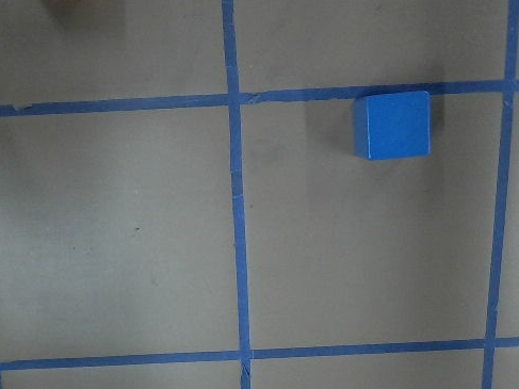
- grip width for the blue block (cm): 6
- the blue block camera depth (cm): 38
